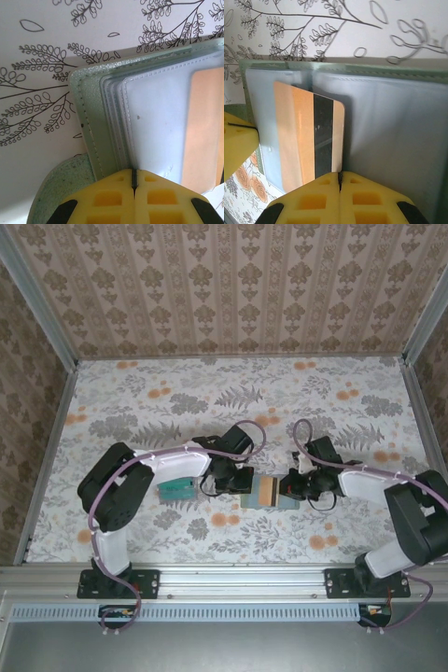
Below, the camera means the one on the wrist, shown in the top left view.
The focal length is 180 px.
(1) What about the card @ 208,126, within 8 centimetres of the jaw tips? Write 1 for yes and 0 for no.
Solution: 1
